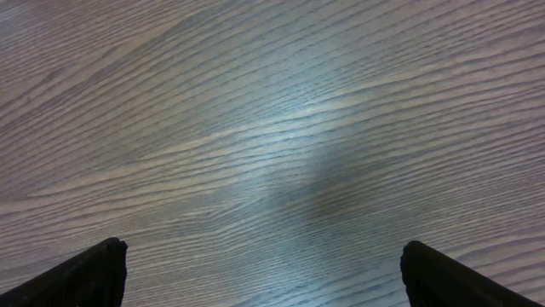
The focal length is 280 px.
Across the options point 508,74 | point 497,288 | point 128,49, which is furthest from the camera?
point 128,49

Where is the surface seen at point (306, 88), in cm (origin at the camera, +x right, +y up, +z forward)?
(3.4, 6.0, 25.9)

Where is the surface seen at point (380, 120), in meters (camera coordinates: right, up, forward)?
(0.100, 0.029, 0.250)

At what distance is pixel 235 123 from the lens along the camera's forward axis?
269mm

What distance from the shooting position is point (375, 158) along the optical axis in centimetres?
25.1

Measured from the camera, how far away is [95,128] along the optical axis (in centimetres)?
29.0

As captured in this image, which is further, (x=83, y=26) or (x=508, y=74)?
(x=83, y=26)

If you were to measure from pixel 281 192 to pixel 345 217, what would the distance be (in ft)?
0.208

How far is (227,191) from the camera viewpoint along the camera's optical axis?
0.271 metres

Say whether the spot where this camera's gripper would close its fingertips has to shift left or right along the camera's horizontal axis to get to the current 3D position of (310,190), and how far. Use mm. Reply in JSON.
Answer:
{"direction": "right", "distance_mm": 38}

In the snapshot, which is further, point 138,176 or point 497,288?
point 138,176

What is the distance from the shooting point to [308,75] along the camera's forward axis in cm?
25.8

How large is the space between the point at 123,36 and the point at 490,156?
1.205 ft

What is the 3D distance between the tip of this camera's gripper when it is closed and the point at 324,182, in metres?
0.171

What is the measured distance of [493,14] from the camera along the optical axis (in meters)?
0.236

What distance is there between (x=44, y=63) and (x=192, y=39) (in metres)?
0.170

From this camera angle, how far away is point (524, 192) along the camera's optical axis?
23.5 cm

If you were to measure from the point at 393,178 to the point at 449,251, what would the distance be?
8.0 centimetres

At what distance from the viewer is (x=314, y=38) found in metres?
0.257

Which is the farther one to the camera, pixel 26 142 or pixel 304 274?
pixel 26 142

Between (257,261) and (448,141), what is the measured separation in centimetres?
20.7

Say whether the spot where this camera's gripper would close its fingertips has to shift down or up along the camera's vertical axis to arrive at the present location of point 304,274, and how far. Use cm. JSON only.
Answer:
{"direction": "down", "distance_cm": 8.1}

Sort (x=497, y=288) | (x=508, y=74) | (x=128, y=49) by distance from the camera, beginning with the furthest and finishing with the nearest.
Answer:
1. (x=128, y=49)
2. (x=508, y=74)
3. (x=497, y=288)

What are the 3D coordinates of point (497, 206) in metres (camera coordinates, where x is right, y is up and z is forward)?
(0.198, -0.047, 0.238)

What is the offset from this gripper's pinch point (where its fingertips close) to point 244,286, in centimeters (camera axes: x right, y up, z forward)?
(-2.5, -9.6, 17.6)

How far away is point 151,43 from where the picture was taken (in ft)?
0.918

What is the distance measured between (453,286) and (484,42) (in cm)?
25.4
